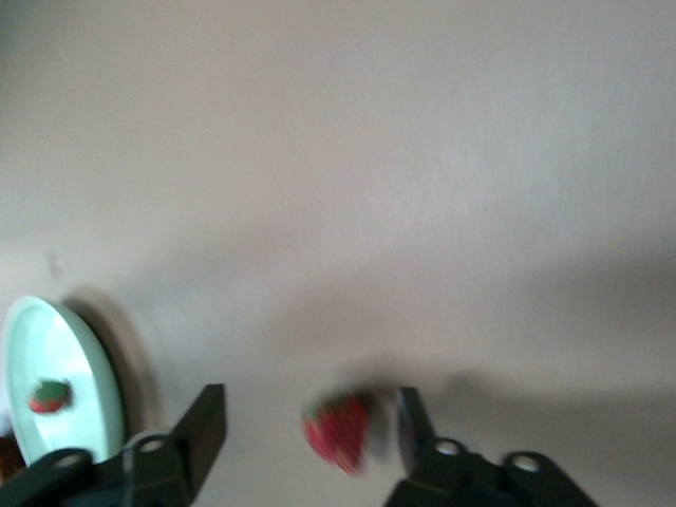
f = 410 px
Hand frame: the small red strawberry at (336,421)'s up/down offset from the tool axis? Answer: 0.021 m down
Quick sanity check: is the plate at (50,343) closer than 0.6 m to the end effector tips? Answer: yes
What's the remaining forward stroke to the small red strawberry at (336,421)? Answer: 0.024 m
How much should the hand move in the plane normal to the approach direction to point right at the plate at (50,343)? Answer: 0.273 m to the left, 0.054 m down
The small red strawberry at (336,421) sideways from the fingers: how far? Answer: 0.009 m to the right
